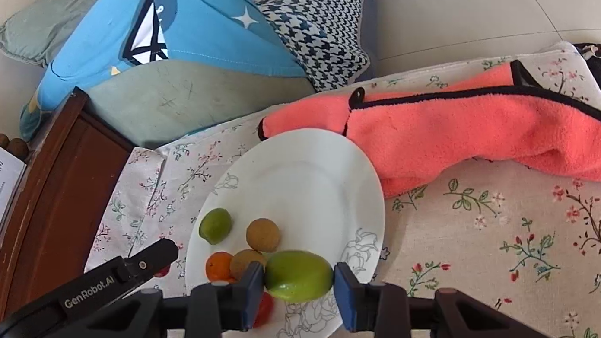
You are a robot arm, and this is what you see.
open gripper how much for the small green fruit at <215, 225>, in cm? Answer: Roughly 2.9 cm.
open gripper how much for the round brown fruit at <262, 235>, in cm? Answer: Roughly 2.8 cm.
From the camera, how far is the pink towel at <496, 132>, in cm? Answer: Depth: 17.6 cm.
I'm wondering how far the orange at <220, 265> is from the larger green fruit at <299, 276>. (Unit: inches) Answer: Estimated: 5.8 in.
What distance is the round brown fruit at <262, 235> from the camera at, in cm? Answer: Somewhere near 25.4 cm.
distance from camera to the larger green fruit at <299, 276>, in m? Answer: I'd say 0.132 m.
